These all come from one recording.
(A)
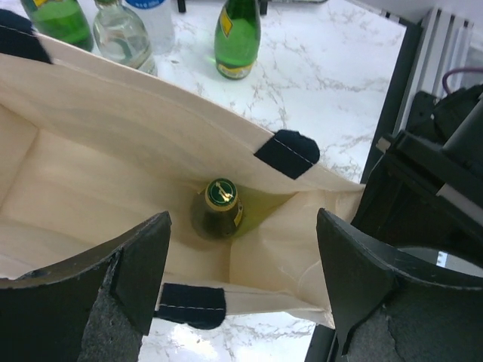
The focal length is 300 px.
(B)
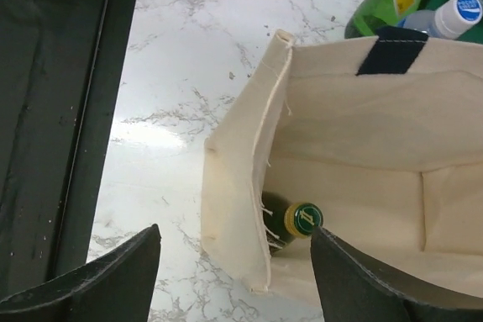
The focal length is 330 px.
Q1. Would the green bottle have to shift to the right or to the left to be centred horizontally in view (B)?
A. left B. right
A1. A. left

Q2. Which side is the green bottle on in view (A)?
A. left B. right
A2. A. left

